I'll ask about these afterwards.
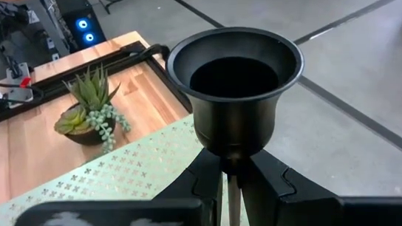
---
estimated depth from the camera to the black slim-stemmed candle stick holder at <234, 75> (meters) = 0.094
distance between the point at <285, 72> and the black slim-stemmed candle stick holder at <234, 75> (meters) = 0.021
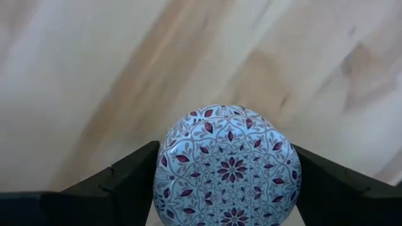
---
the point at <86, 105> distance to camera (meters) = 0.103
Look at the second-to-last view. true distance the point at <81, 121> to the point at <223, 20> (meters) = 2.276
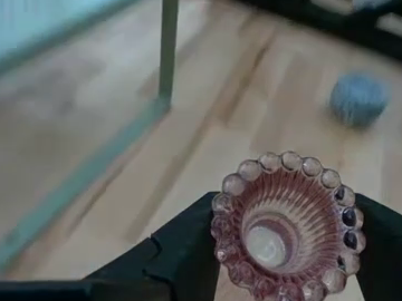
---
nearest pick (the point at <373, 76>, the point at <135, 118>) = point at <135, 118>
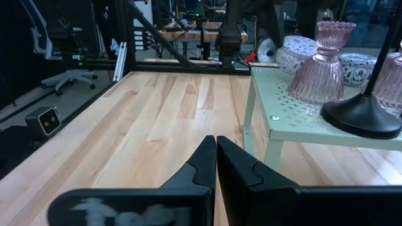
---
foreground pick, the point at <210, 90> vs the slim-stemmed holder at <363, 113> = slim-stemmed holder at <363, 113>
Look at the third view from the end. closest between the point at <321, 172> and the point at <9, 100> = point at <321, 172>
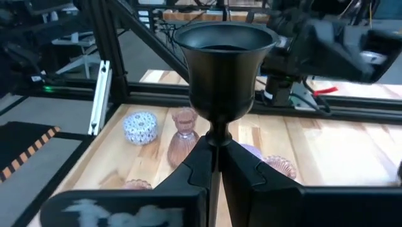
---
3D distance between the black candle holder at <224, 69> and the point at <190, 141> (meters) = 0.260
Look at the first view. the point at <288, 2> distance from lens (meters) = 2.558
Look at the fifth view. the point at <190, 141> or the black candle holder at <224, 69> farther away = point at <190, 141>
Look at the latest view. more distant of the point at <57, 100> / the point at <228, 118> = point at <57, 100>
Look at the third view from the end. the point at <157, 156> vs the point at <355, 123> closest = point at <157, 156>
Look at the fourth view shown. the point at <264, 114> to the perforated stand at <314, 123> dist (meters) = 0.051
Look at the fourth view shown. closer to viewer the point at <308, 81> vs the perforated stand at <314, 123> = perforated stand at <314, 123>
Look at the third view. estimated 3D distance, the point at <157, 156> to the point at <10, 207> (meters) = 0.116
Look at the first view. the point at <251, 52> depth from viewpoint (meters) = 0.089
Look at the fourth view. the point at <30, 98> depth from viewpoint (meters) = 2.426
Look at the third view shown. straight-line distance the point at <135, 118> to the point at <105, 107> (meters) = 0.032
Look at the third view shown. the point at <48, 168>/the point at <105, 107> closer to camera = point at <48, 168>
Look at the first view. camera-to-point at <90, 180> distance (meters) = 0.276
